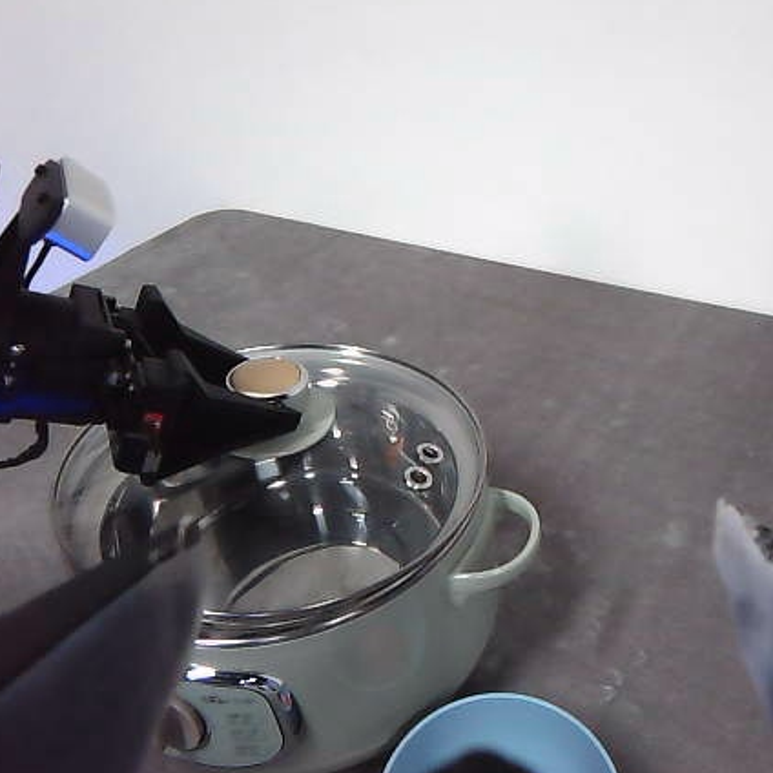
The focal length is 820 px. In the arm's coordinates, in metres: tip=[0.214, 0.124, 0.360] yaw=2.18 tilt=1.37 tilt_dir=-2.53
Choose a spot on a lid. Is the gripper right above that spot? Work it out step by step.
Lid: at (318, 520)
Going straight down, the gripper lands: below the picture
Offset right in the picture ≈ -0.104 m
Offset up in the picture ≈ 0.320 m
Picture right, in the arm's axes = (cos(yaw), sin(yaw)) = (cos(2.18), sin(2.18)) = (-0.572, 0.820)
Picture up, in the arm's axes = (-sin(yaw), cos(yaw)) = (-0.820, -0.572)
Move = offset right × picture right + offset up × picture up = -0.104 × (-0.572, 0.820) + 0.320 × (-0.820, -0.572) = (-0.203, -0.268) m
Target = tip + move = (0.214, 0.124) + (-0.203, -0.268) = (0.011, -0.144) m
Distance to move = √((-0.203)² + (-0.268)²) = 0.336 m
Lined up (within 0.02 m)? 0.336 ≥ 0.02, so no
